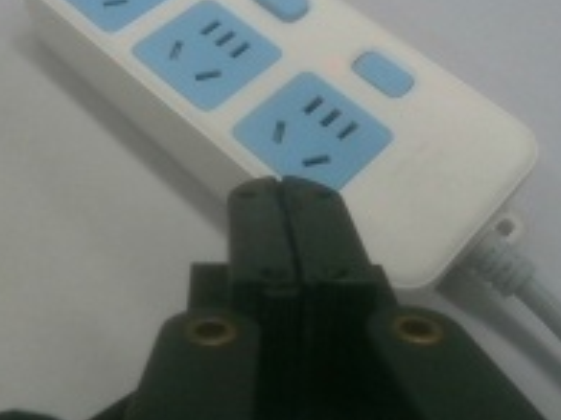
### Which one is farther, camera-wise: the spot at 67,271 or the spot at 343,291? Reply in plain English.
It's the spot at 67,271.

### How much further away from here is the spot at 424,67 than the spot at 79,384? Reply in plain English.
by 2.9 centimetres

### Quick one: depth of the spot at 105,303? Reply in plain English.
The camera is 17.7 centimetres from the spot at 105,303.

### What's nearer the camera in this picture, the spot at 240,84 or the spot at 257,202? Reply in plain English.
The spot at 257,202 is nearer the lens.

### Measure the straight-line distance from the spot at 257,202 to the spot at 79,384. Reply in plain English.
Approximately 8.6 centimetres.

